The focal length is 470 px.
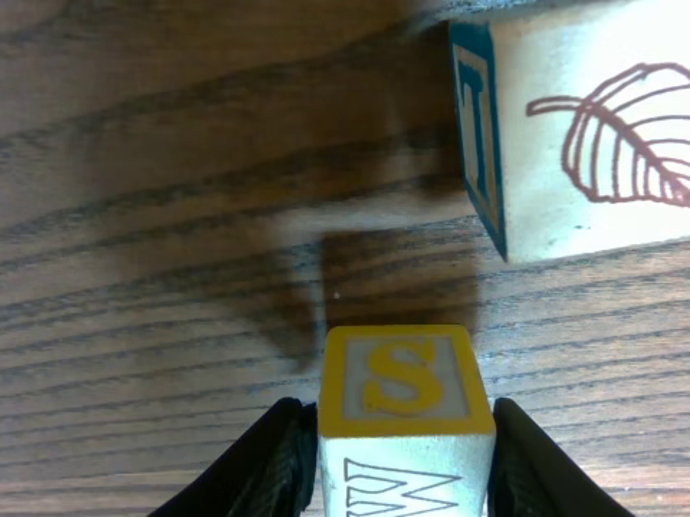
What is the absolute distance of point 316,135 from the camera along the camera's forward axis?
0.082m

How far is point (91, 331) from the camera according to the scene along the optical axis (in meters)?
0.105

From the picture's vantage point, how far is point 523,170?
53mm

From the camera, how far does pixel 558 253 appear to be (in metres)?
0.058

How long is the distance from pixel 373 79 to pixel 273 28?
1.7 centimetres

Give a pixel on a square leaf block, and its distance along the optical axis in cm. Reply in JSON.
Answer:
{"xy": [630, 129], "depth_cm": 5.0}

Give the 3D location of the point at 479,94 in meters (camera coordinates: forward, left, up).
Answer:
(0.058, -0.017, 0.021)

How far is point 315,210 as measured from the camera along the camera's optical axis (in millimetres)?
89

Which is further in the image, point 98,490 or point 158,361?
point 98,490

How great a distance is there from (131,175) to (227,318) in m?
0.034

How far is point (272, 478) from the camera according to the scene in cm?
7.4

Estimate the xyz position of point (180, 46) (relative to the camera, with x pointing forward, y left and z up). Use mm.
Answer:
(77, 26, 34)

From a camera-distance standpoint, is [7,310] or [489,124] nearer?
[489,124]

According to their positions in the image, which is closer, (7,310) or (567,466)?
(567,466)

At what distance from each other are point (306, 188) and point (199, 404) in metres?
0.062

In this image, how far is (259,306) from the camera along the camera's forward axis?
10.0 centimetres

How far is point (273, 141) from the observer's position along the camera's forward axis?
83 mm
